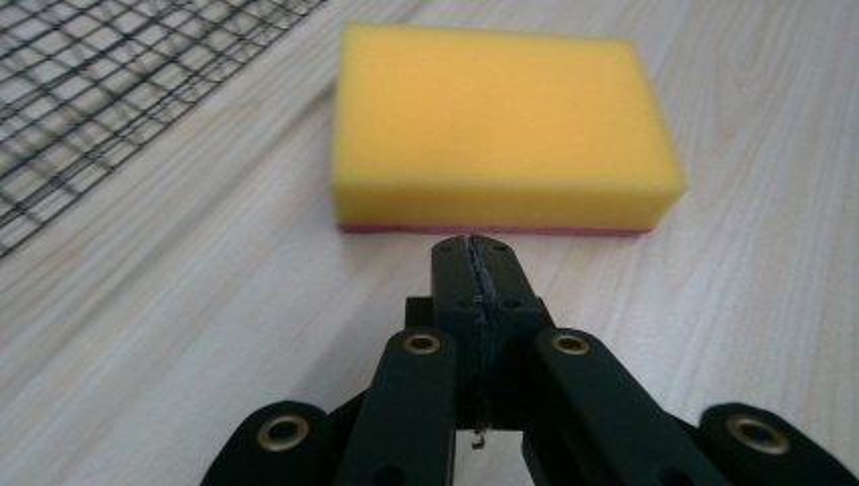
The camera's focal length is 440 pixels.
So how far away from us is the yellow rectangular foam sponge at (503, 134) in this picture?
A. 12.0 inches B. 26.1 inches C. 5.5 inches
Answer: C
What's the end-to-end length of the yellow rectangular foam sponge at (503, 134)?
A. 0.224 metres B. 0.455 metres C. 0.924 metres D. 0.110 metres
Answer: D
